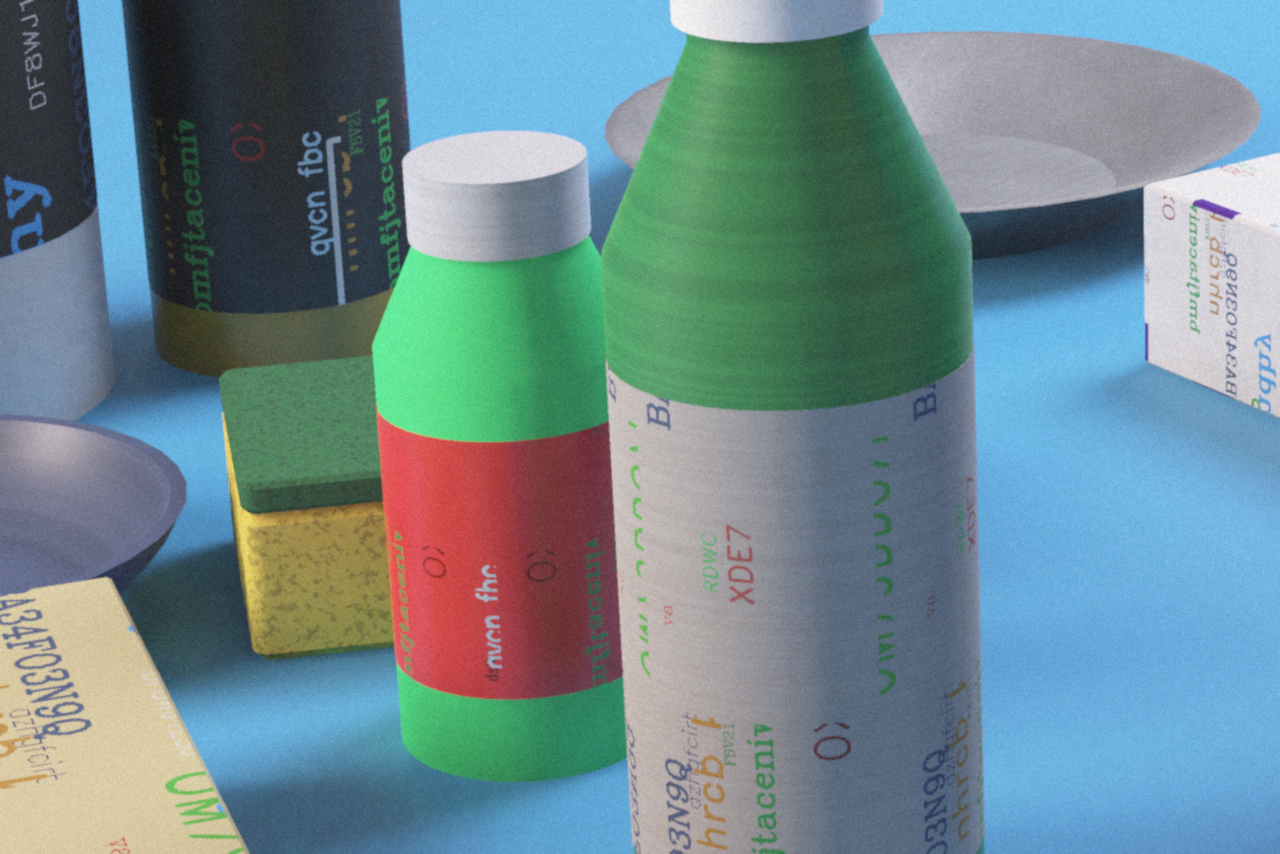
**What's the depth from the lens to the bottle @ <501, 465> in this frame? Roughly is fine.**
655 millimetres

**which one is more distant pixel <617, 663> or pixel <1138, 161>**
pixel <1138, 161>

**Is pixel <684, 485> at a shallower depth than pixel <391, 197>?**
yes

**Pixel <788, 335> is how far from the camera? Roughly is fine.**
563 millimetres

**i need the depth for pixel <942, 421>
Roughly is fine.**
578 millimetres

